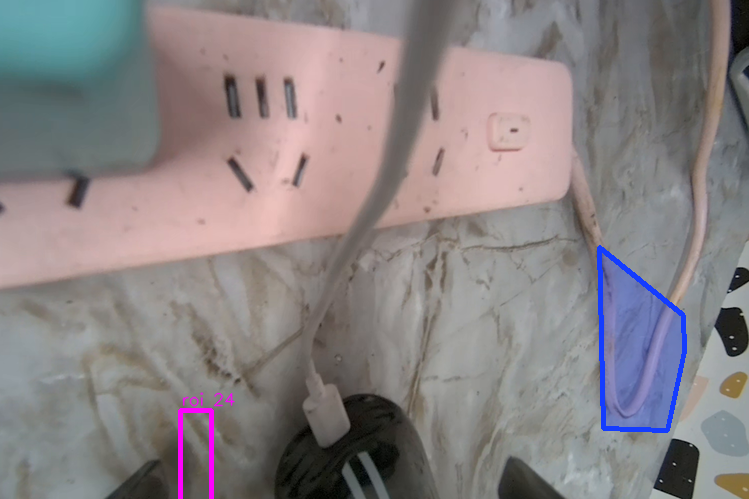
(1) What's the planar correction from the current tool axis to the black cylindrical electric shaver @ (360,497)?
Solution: Right: 0.3 inches, down: 0.5 inches.
